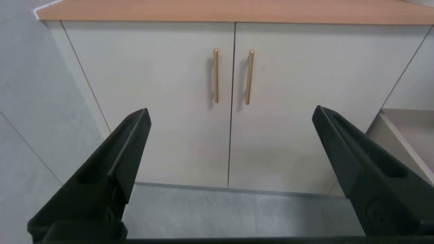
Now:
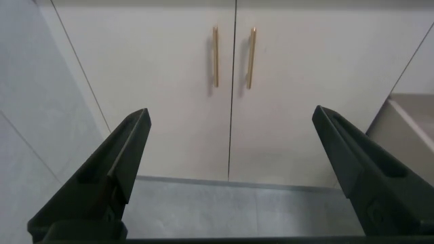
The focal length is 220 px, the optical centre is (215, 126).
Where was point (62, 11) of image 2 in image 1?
[71, 32]
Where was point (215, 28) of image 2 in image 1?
[216, 50]
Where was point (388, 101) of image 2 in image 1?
[379, 115]
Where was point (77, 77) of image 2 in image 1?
[84, 91]
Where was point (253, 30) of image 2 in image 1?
[251, 52]
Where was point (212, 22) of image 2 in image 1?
[213, 43]
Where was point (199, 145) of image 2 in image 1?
[199, 154]
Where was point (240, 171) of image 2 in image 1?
[239, 179]
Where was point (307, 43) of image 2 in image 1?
[302, 62]
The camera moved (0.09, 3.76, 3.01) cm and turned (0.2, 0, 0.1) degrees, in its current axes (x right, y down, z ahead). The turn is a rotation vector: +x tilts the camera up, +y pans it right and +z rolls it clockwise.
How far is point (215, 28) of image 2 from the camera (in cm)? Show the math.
Same point in image 1: (216, 50)
Lens distortion: small
With the camera's turn undone = (216, 50) rotated by (-0.2, 0, -0.1) degrees = (216, 51)
Parallax in y = 51 - 28 = 23 px
Pixels from centre = 51 - 126 = -75 px
Depth = (focal length * move down - pixels from centre * move ahead) / parallax = (220 * 3.76 - (-75) * 3.01) / 23 = (827.2 - (-225.75)) / 23 = 1052.95 / 23 = 45.8 cm
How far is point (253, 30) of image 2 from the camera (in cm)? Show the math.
Same point in image 1: (251, 52)
Lens distortion: small
With the camera's turn undone = (251, 52) rotated by (-0.2, 0, -0.1) degrees = (251, 53)
Parallax in y = 53 - 30 = 23 px
Pixels from centre = 53 - 126 = -73 px
Depth = (focal length * move down - pixels from centre * move ahead) / parallax = (220 * 3.76 - (-73) * 3.01) / 23 = (827.2 - (-219.73)) / 23 = 1046.93 / 23 = 45.5 cm
